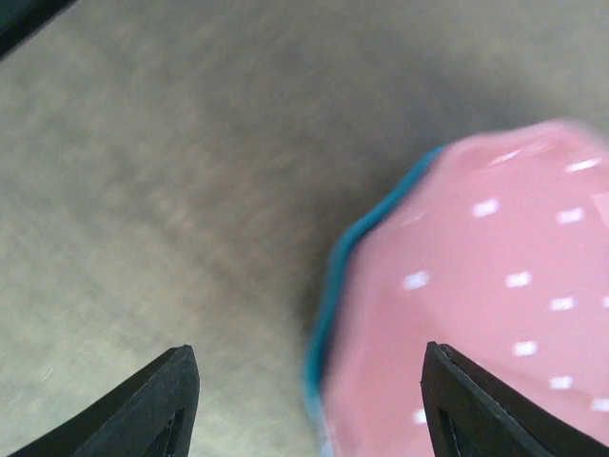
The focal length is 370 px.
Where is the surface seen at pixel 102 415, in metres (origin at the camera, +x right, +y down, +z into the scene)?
(-0.034, 0.030, 0.060)

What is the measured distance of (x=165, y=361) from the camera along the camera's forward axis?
8.1 centimetres

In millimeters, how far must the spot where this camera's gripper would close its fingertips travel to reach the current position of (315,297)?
65

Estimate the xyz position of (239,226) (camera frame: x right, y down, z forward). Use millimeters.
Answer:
(-28, -2, 151)

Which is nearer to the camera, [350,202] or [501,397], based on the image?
[501,397]

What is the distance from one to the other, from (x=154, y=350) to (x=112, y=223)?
5.1 centimetres

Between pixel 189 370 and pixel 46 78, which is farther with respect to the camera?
pixel 46 78

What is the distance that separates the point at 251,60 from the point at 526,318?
0.167 meters

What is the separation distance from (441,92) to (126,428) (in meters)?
0.177

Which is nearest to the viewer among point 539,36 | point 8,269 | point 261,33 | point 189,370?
point 189,370

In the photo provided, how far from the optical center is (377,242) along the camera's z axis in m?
0.164

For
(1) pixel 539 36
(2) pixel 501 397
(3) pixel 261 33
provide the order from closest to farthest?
(2) pixel 501 397 → (3) pixel 261 33 → (1) pixel 539 36

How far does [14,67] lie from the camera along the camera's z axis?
0.430 ft

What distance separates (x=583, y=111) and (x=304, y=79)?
0.159m

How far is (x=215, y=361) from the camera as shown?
0.489ft

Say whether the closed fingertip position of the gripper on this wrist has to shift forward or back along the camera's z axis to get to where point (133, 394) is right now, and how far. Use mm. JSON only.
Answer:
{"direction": "back", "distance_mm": 29}

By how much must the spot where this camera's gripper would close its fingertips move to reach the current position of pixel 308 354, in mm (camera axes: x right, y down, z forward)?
(0, 18, 64)

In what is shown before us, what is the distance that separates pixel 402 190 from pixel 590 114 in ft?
0.421

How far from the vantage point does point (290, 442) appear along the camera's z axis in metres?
0.158

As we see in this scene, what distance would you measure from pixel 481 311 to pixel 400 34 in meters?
0.131

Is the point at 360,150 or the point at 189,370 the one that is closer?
the point at 189,370

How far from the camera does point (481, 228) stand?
168 mm

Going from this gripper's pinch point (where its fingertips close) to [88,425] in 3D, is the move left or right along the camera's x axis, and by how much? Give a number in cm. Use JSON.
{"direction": "left", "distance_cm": 3.5}

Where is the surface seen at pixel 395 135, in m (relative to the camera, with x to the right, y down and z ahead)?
(0.039, -0.044, 0.169)

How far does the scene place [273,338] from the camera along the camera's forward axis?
0.155 meters

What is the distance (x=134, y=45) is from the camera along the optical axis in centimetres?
14.1

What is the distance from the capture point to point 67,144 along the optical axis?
5.34 inches
